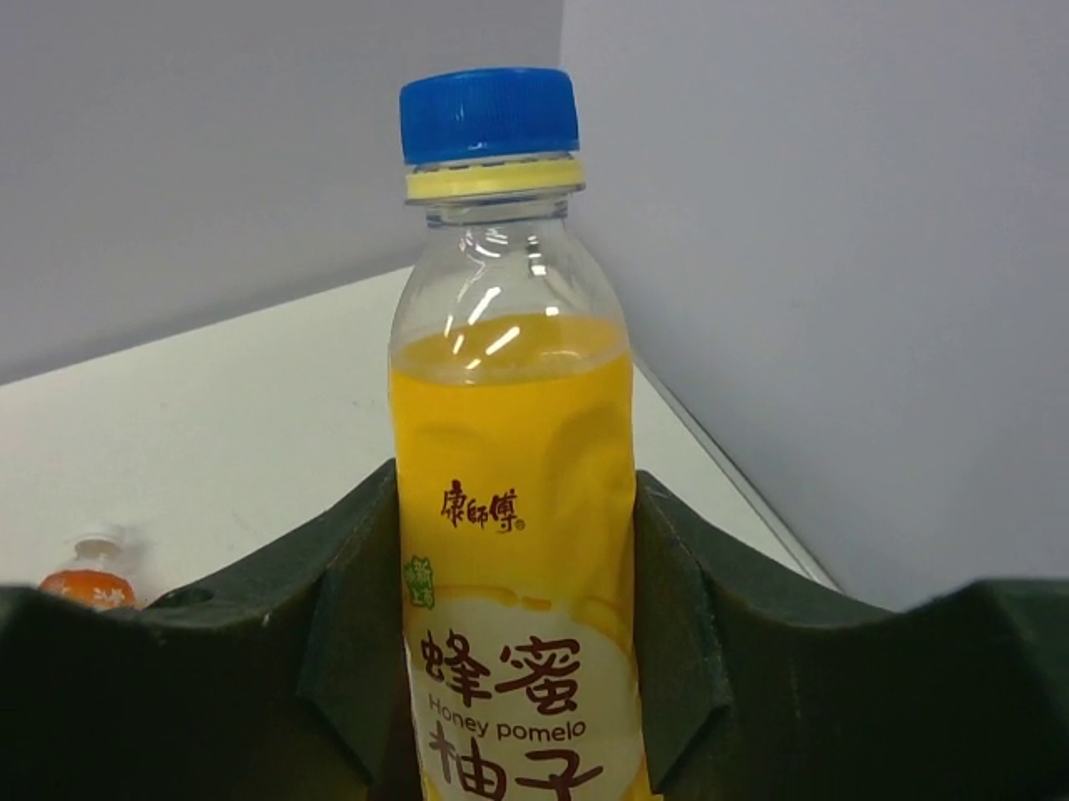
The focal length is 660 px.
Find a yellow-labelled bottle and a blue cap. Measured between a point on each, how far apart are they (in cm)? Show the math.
Yellow-labelled bottle: at (510, 357), depth ≈ 11.3 cm
Blue cap: at (506, 109), depth ≈ 11.3 cm
Difference across the image ≈ 4.3 cm
Depth difference = 11.3 - 11.3 = 0.0 cm
Straight-line distance = √(difference across the image² + depth difference²) = √(4.3² + 0.0²) = 4.3 cm
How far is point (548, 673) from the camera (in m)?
0.12
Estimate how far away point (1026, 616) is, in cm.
3.4
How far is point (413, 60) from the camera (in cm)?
59.9
